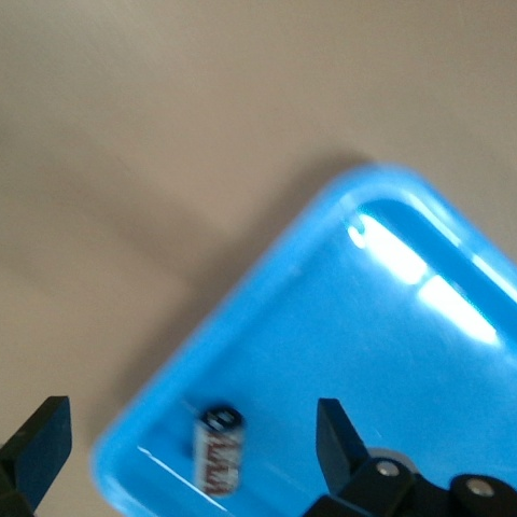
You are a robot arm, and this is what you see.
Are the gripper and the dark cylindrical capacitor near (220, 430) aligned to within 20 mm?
No.
